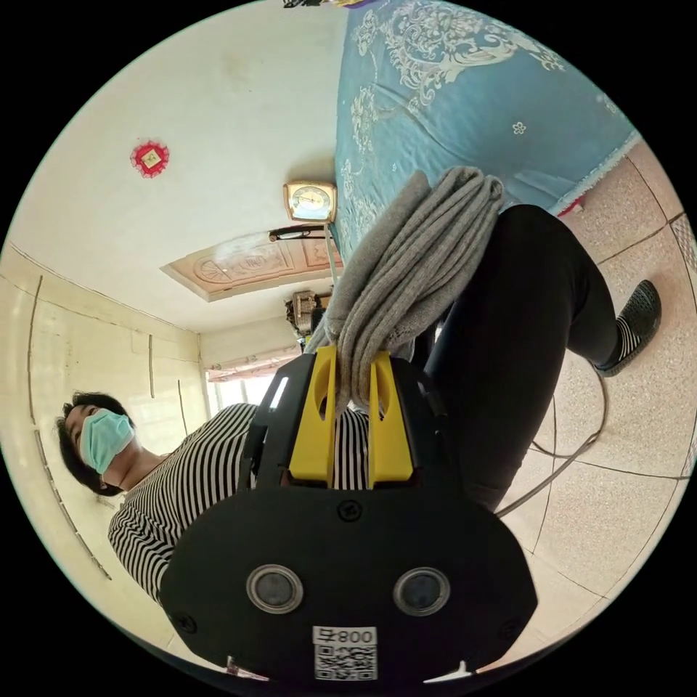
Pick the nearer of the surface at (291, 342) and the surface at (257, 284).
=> surface at (257, 284)
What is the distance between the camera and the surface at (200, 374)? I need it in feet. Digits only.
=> 10.1
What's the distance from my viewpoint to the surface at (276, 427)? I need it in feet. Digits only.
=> 0.2
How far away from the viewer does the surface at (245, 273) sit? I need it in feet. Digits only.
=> 6.7
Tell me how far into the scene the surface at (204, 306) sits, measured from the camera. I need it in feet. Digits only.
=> 7.7
